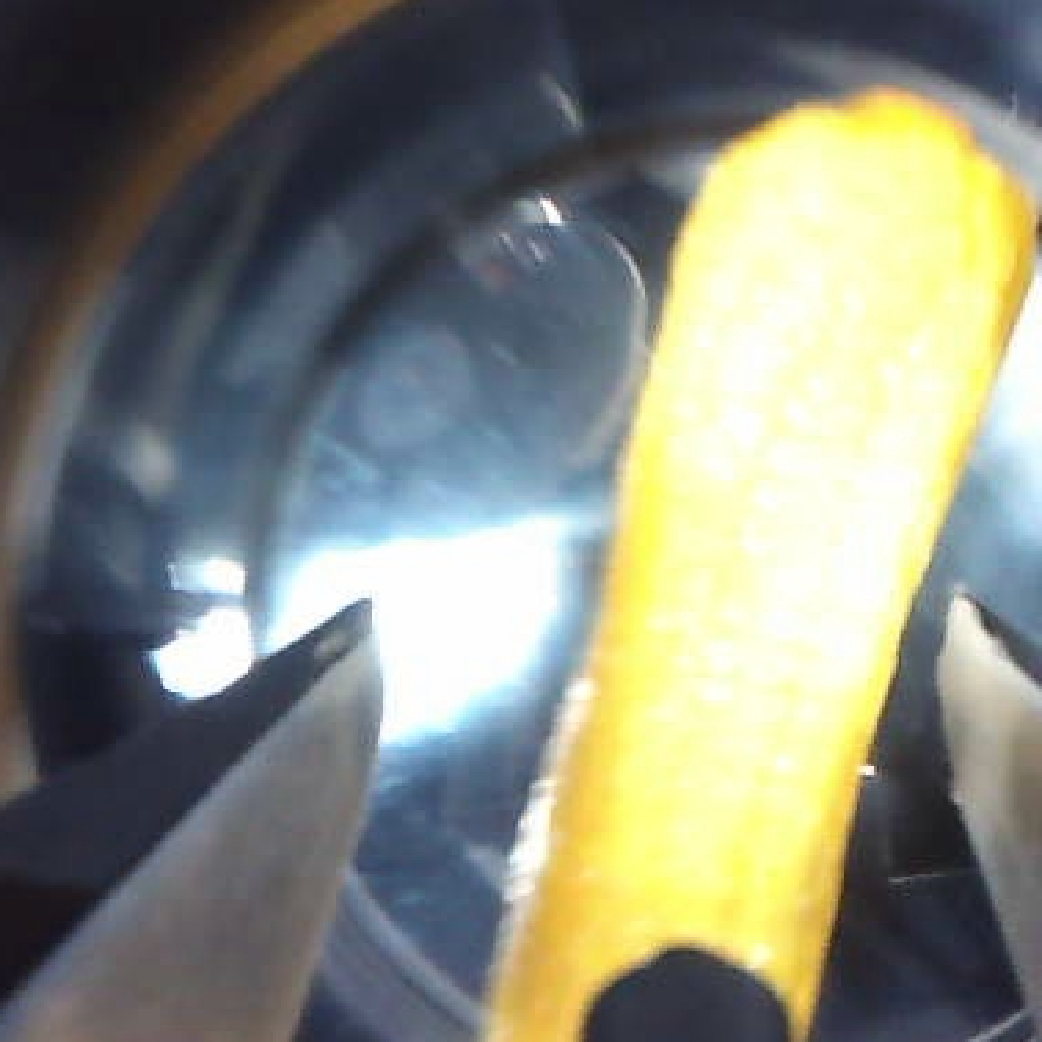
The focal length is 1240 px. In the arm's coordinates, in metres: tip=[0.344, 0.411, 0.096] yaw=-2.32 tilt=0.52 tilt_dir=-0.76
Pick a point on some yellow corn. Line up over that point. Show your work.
Yellow corn: pixel (825, 560)
Going straight down, the gripper lands at: (666, 627)
Offset right in the picture: about 0.015 m
Offset up in the picture: about 0.007 m
Picture right, in the arm's axes = (cos(yaw), sin(yaw)) = (cos(-2.32), sin(-2.32)) = (-0.681, -0.732)
Picture up, in the arm's axes = (-sin(yaw), cos(yaw)) = (0.732, -0.681)
Move = offset right * picture right + offset up * picture up = 0.015 * (-0.681, -0.732) + 0.007 * (0.732, -0.681) = (-0.005, -0.016) m
Goal = tip + move = (0.344, 0.411) + (-0.005, -0.016) = (0.339, 0.395) m
Length of the move = sqrt((-0.005)^2 + (-0.016)^2) = 0.017 m
Lined up before moving (within 0.02 m)? 0.017 < 0.02, so yes
